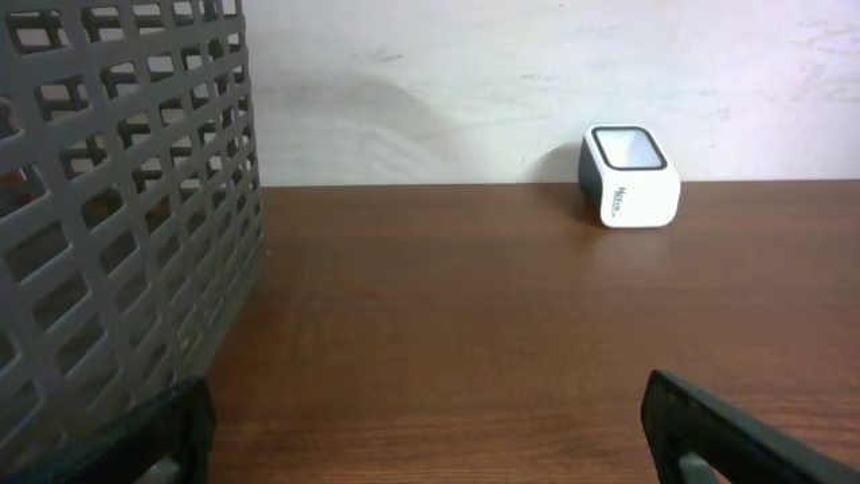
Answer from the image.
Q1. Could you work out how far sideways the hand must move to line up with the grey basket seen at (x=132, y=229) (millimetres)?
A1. left: 143 mm

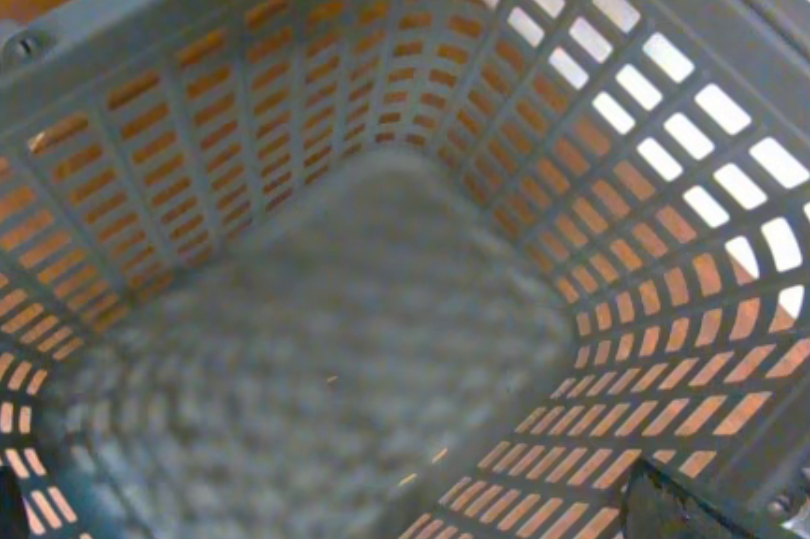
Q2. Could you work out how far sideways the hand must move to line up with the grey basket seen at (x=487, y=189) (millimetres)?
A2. right: 117 mm

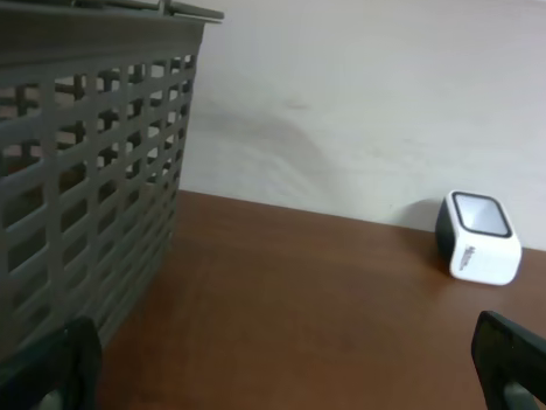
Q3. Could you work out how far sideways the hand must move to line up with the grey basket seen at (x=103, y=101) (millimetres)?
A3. left: 102 mm

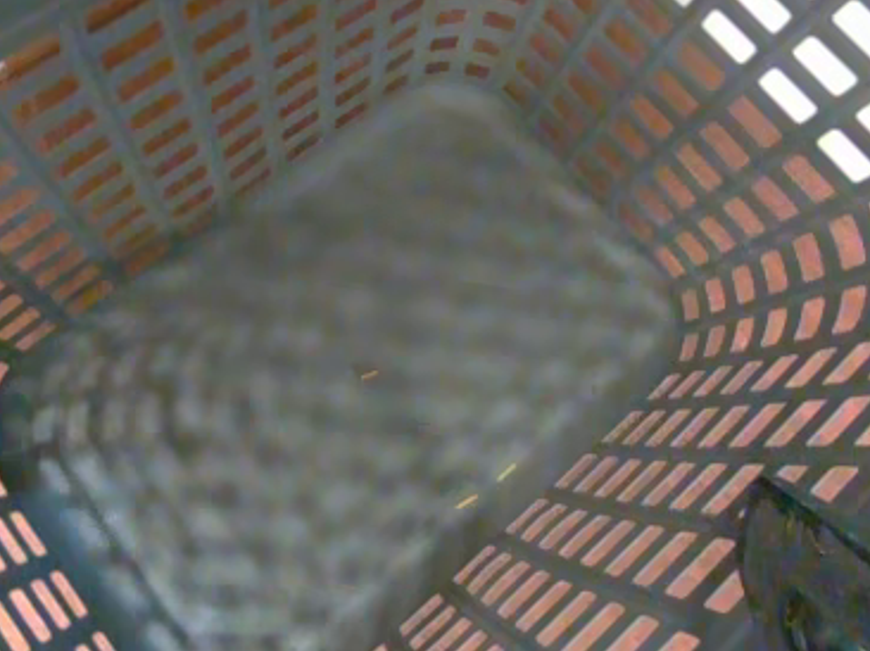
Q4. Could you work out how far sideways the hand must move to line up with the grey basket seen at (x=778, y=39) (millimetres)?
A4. right: 165 mm

